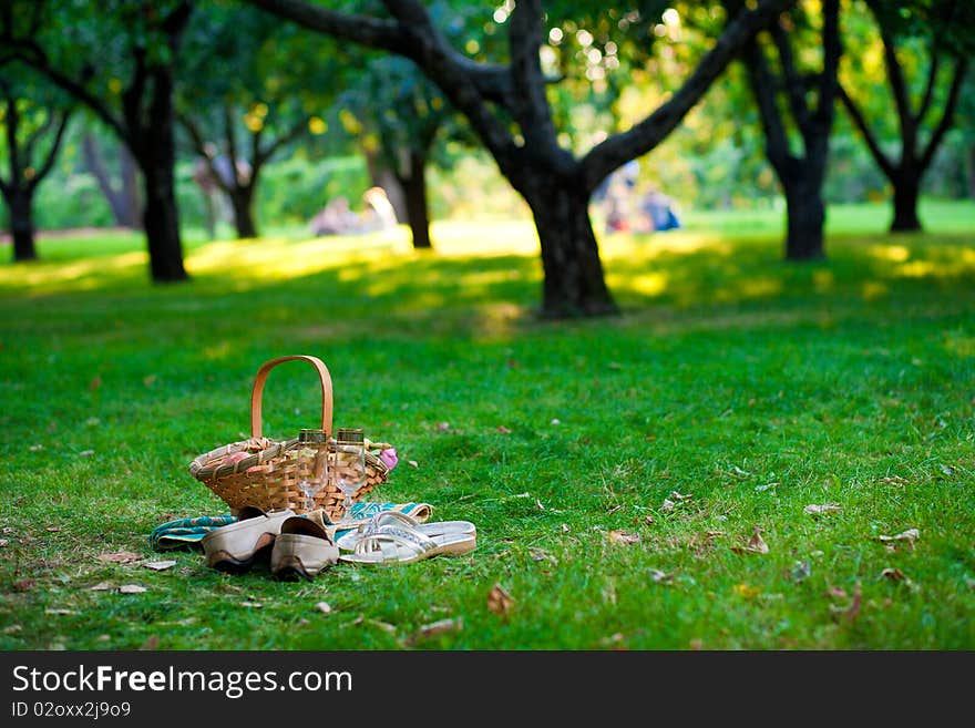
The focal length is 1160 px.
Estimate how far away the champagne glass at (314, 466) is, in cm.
513.7
